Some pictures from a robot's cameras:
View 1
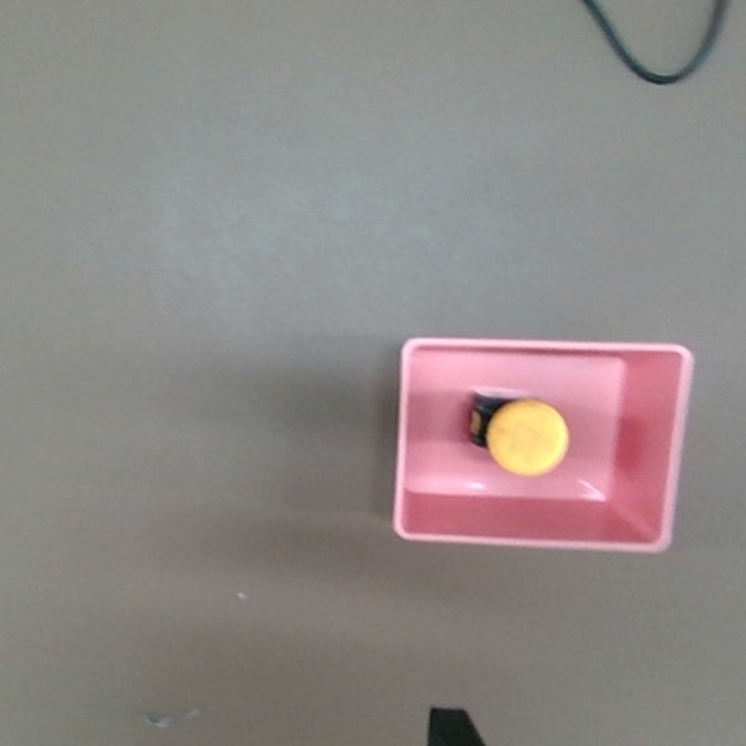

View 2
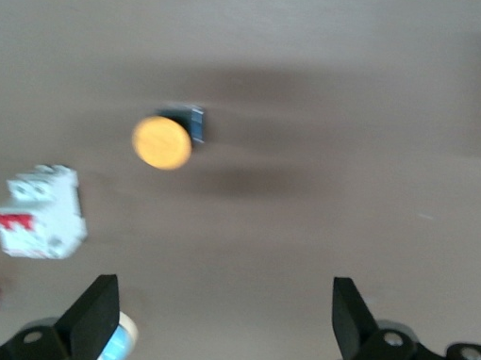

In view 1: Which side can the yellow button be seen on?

Right.

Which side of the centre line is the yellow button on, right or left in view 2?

Left.

